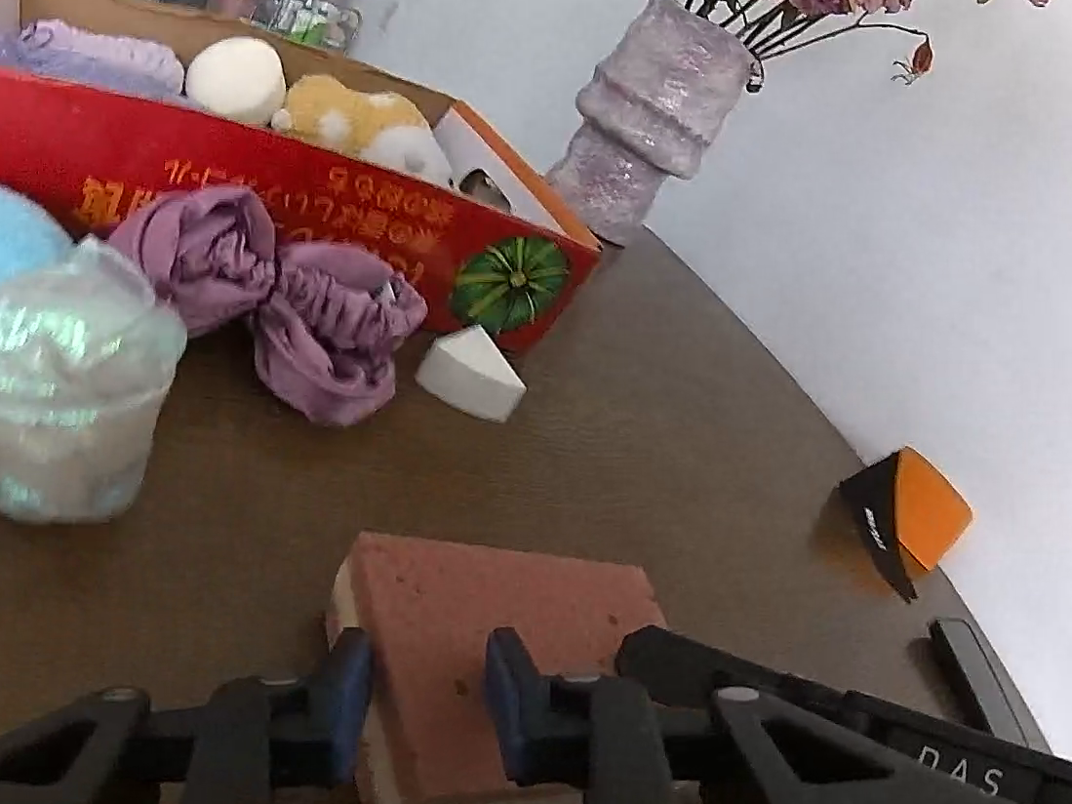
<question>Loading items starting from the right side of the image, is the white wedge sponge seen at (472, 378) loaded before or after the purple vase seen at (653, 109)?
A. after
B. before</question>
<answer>A</answer>
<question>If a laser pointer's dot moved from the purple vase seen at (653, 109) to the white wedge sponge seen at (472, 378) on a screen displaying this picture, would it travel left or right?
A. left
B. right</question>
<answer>A</answer>
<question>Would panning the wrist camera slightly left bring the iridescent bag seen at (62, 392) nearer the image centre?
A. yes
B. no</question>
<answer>A</answer>
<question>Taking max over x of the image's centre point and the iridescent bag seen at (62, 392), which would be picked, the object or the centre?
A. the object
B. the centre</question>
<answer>B</answer>
